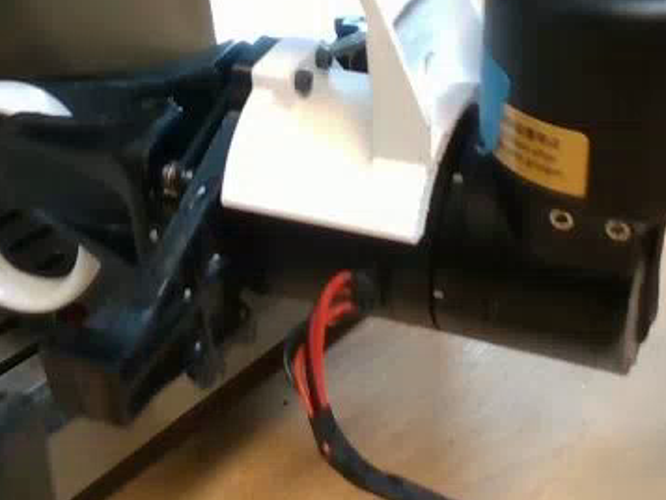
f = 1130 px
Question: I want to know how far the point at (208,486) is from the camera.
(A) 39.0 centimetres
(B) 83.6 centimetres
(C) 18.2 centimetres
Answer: (A) 39.0 centimetres

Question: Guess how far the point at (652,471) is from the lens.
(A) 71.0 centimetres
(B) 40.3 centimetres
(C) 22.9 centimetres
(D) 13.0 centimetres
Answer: (B) 40.3 centimetres

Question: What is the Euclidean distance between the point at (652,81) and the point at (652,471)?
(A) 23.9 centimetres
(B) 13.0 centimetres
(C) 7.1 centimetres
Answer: (A) 23.9 centimetres

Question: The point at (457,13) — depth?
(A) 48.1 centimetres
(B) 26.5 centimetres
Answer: (B) 26.5 centimetres

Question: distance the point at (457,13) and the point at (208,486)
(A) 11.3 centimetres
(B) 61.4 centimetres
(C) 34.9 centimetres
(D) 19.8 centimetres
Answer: (D) 19.8 centimetres

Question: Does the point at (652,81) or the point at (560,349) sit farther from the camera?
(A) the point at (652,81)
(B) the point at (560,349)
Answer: (B) the point at (560,349)

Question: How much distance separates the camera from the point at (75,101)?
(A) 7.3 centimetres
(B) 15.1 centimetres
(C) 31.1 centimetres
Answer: (C) 31.1 centimetres

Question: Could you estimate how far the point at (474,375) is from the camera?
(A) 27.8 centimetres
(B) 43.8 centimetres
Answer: (B) 43.8 centimetres

